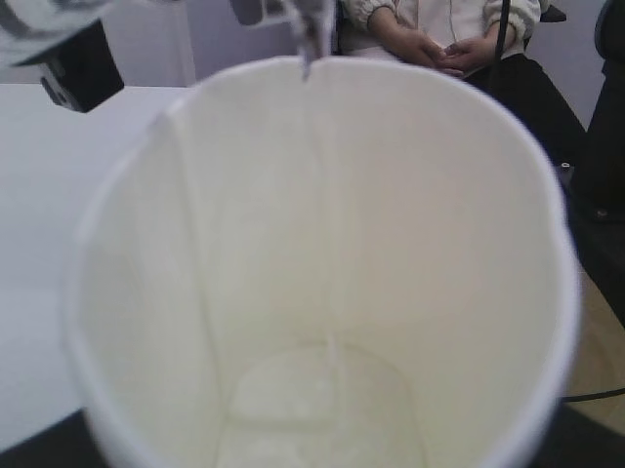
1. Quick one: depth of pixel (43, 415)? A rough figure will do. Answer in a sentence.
That's 11in.
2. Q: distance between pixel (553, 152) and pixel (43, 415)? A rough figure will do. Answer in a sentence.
That's roughly 46in.
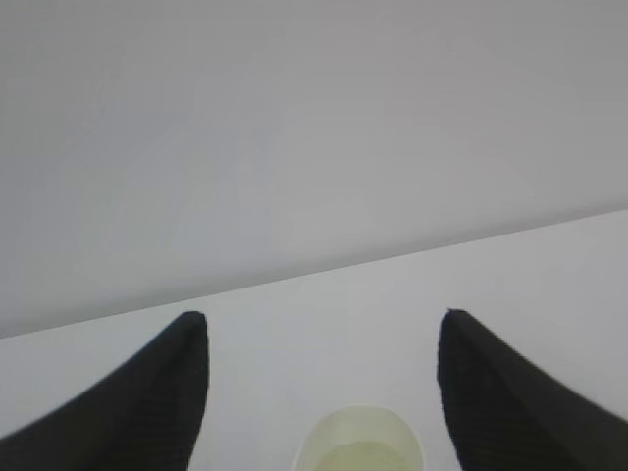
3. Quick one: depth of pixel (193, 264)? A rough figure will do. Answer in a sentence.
That's 21in.
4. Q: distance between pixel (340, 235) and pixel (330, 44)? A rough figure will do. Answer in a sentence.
That's roughly 8in.
